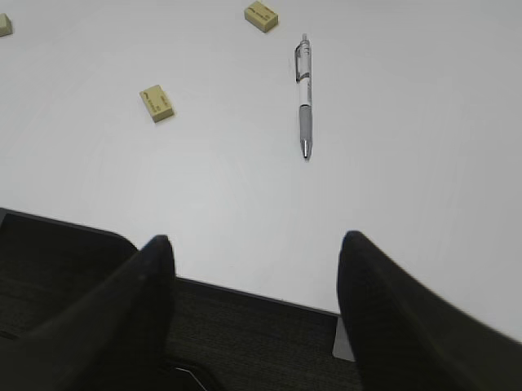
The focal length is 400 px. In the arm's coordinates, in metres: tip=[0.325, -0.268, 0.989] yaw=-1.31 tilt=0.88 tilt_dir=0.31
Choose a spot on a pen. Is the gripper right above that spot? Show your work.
Pen: at (304, 98)
Spot straight below the gripper: (272, 359)
Offset right in the image ≈ 0.040 m
Offset up in the image ≈ 0.212 m
Image right, in the arm's axes = (cos(yaw), sin(yaw)) = (cos(-1.31), sin(-1.31)) = (0.258, -0.966)
Image up, in the arm's axes = (-sin(yaw), cos(yaw)) = (0.966, 0.258)
Move = offset right × image right + offset up × image up = 0.040 × (0.258, -0.966) + 0.212 × (0.966, 0.258) = (0.215, 0.016) m
Goal = tip + move = (0.325, -0.268) + (0.215, 0.016) = (0.540, -0.252) m
Distance to move = √(0.215² + 0.016²) = 0.216 m
Lined up (within 0.02 m)? 0.216 ≥ 0.02, so no
